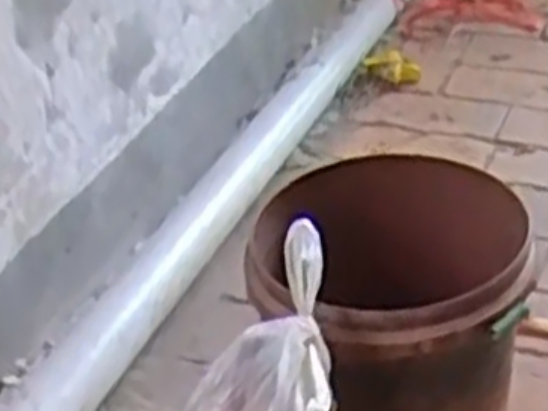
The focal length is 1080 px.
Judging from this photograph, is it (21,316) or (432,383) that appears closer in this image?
(432,383)

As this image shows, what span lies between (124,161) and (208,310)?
19.8cm

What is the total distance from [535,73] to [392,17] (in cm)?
23.8

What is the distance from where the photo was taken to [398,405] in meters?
0.918

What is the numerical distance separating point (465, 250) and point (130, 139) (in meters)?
0.405

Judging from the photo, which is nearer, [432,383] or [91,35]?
[432,383]

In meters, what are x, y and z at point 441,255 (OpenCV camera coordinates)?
(0.164, 0.048, 1.048)

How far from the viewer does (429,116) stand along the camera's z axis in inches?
60.87

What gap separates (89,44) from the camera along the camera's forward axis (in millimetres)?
1102

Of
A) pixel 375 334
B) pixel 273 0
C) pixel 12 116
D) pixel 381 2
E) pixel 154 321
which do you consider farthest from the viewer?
pixel 381 2

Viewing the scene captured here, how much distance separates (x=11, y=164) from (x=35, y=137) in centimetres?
4.0

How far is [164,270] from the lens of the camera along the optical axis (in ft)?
4.001

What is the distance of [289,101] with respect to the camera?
1510 mm

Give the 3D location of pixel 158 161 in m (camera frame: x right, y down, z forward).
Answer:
(-0.132, -0.050, 1.274)

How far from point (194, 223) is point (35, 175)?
0.799 feet

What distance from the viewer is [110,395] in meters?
1.131

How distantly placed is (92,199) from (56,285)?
0.098m

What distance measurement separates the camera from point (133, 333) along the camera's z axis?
1161mm

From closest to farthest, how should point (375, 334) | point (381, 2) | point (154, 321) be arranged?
point (375, 334) < point (154, 321) < point (381, 2)

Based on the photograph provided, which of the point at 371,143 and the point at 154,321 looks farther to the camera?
the point at 371,143

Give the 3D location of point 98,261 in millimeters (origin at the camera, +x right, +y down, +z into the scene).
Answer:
(-189, 61, 1190)

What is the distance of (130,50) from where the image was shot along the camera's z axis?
3.844 ft

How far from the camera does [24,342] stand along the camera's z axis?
110.0 centimetres
